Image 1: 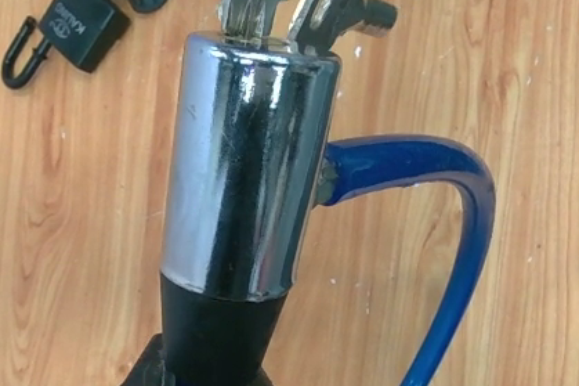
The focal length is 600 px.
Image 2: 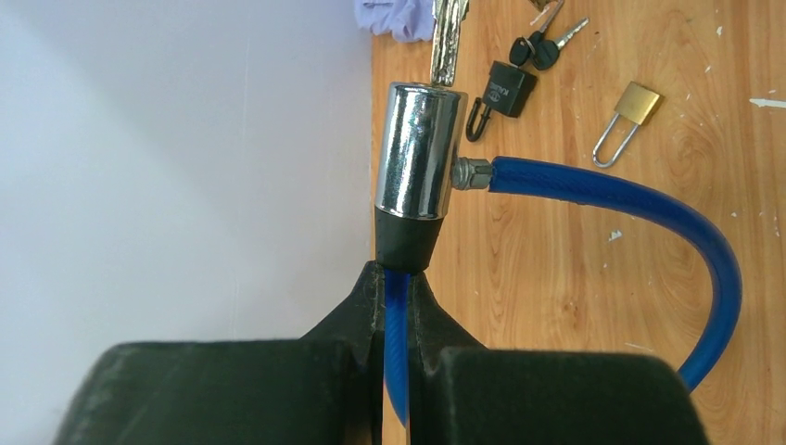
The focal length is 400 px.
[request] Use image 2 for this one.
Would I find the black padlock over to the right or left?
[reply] right
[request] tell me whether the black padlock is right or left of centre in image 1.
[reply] left
